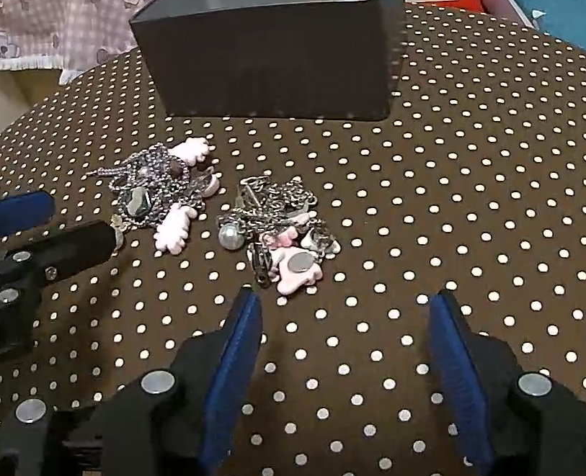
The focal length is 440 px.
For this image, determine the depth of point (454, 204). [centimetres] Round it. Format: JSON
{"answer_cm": 18}
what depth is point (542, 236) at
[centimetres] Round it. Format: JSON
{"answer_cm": 16}
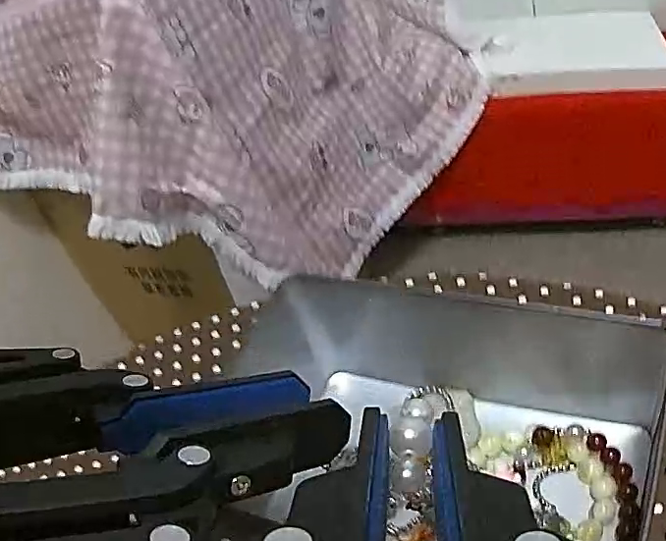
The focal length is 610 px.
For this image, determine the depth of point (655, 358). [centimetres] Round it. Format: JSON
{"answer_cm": 17}
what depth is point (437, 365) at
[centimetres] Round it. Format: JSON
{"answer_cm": 23}
